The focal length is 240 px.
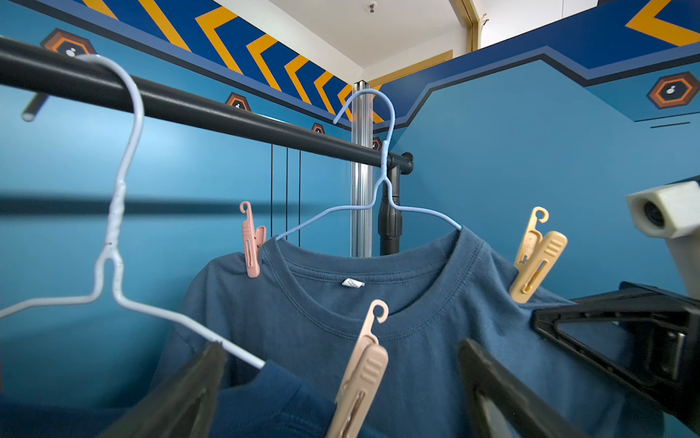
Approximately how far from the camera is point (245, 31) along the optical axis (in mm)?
434

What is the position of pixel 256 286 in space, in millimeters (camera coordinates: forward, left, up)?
(265, 93, -73)

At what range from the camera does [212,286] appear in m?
0.278

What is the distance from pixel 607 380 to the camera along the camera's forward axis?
0.172m

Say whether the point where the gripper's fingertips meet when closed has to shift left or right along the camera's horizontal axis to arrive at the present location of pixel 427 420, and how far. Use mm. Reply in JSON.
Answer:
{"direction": "right", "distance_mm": 67}

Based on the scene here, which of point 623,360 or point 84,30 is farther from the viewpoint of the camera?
point 84,30

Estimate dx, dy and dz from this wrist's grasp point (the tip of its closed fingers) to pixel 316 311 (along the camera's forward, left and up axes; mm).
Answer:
(150, 26, -40)

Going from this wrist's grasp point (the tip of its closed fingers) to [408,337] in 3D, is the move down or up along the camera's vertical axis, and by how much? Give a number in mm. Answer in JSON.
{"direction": "down", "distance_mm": 51}

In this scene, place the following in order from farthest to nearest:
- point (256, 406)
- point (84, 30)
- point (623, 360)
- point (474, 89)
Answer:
point (474, 89) → point (84, 30) → point (623, 360) → point (256, 406)

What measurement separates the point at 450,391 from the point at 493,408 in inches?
5.41

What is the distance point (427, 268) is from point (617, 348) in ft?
0.438

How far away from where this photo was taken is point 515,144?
1.541 ft

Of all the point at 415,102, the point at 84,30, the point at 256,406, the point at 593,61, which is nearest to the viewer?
the point at 256,406

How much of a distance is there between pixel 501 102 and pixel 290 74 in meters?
0.429

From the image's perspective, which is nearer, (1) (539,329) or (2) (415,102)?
(1) (539,329)

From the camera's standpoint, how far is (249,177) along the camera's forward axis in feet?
1.470

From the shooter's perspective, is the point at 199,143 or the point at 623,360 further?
the point at 199,143

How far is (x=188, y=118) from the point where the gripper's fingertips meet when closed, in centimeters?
15.1

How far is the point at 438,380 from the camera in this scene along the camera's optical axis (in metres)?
0.199

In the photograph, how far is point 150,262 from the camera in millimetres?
339

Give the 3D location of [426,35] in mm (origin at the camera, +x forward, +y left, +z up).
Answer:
(2134, -734, 1463)

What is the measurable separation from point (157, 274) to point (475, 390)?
403 mm

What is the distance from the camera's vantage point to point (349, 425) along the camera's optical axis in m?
0.126

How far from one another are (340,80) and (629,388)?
0.670m

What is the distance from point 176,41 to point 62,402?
0.450 metres

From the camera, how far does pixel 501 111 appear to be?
0.483m

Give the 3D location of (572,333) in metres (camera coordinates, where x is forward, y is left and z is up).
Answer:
(0.181, -0.170, -0.082)
